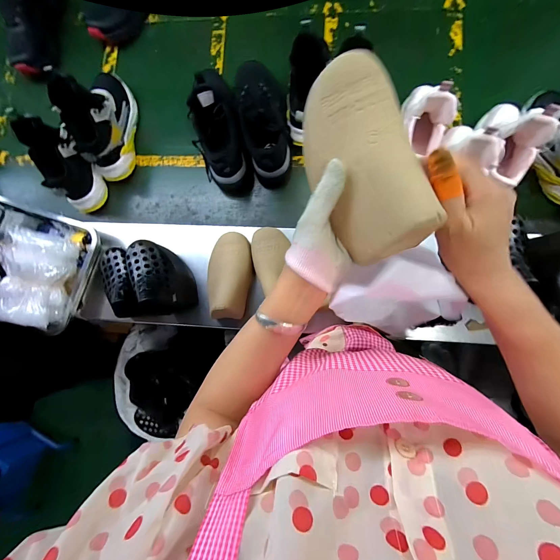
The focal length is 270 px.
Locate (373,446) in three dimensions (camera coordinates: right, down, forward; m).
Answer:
(0.063, 0.113, 0.181)

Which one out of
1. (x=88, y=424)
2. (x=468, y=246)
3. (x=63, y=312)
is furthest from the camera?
(x=88, y=424)

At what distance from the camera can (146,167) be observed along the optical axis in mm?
695

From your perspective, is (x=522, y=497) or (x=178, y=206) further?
(x=178, y=206)

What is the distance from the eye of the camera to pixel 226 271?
0.550 metres

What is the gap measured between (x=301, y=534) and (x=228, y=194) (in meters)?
0.630

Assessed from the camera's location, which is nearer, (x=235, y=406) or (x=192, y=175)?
(x=235, y=406)

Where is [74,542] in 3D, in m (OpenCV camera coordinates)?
(-0.125, 0.159, 0.162)

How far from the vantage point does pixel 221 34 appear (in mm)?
713

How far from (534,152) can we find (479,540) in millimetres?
631

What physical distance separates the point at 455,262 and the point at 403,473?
0.170 meters

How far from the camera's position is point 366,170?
0.773 ft

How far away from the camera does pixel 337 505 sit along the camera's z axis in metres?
0.152

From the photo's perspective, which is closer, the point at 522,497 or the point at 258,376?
the point at 522,497

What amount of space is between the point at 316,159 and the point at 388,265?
124mm

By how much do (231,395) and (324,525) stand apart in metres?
0.173

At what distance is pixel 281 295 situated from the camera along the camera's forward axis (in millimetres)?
292

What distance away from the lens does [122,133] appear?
0.651m

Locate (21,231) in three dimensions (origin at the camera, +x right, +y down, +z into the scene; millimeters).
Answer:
(-543, -103, 564)

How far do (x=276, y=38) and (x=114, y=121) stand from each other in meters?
0.468

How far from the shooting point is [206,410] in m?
0.301

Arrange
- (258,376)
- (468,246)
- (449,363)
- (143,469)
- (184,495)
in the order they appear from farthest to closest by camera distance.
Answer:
(449,363), (258,376), (468,246), (143,469), (184,495)

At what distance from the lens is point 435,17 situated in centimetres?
66.3
